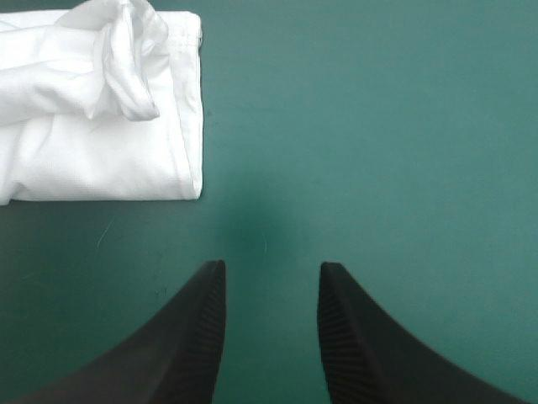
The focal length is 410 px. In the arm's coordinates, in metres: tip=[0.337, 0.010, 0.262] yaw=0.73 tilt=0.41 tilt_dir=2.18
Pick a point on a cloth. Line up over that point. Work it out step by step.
Cloth: pixel (102, 98)
Going straight down, the gripper lands at: (254, 238)
Error right in the image: about -0.099 m
Error up in the image: about 0.089 m
Image right, in the arm's axes = (cos(yaw), sin(yaw)) = (cos(0.73), sin(0.73)) = (0.745, 0.667)
Image up, in the arm's axes = (-sin(yaw), cos(yaw)) = (-0.667, 0.745)
Move = error right * image right + error up * image up = -0.099 * (0.745, 0.667) + 0.089 * (-0.667, 0.745) = (-0.133, 0.000) m
New position = tip + move = (0.337, 0.010) + (-0.133, 0.000) = (0.204, 0.010) m
Distance to move = sqrt((-0.133)^2 + 0.000^2) = 0.133 m
Lined up before the move (within 0.02 m)? 0.133 >= 0.02, so no
